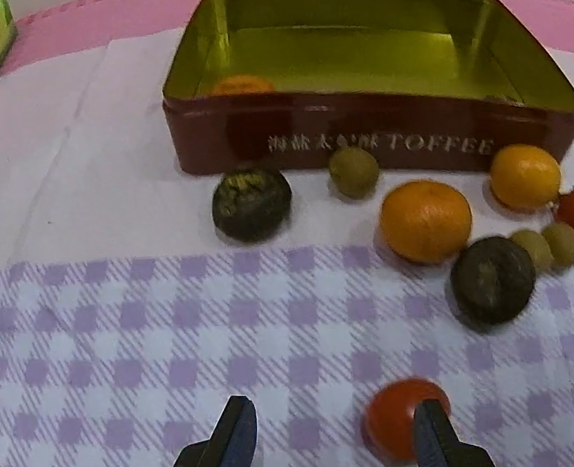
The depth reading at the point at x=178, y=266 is 19.7cm.
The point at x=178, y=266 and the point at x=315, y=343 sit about 7.5cm from each other.
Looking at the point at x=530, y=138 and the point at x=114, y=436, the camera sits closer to the point at x=114, y=436.
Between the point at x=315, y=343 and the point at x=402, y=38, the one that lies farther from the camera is the point at x=402, y=38.
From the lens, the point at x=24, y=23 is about 42.9cm away.
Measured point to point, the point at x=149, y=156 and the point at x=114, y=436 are 15.9cm apart.
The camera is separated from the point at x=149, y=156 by 24.4cm.
